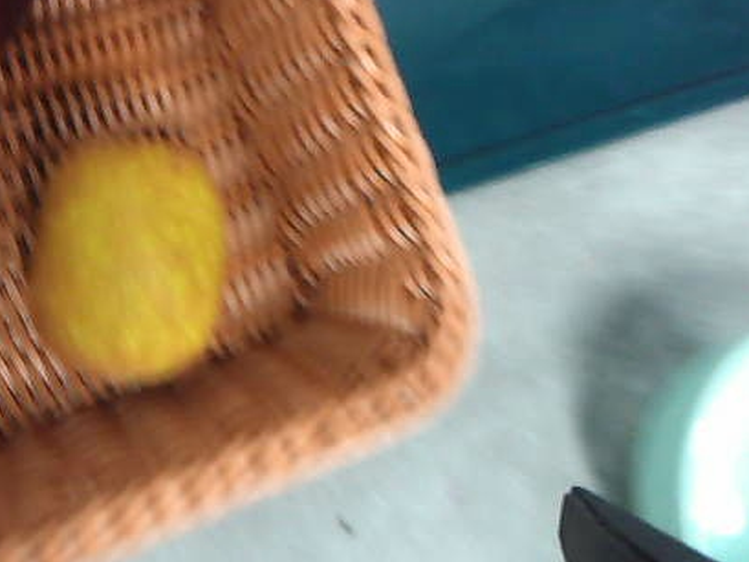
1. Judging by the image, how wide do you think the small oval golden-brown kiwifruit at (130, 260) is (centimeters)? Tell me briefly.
The physical width of the small oval golden-brown kiwifruit at (130, 260) comes out to 5.5 centimeters.
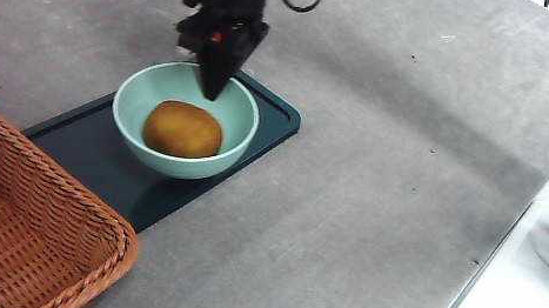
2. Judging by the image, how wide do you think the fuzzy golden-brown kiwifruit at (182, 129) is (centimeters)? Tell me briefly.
The physical width of the fuzzy golden-brown kiwifruit at (182, 129) comes out to 7.4 centimeters.
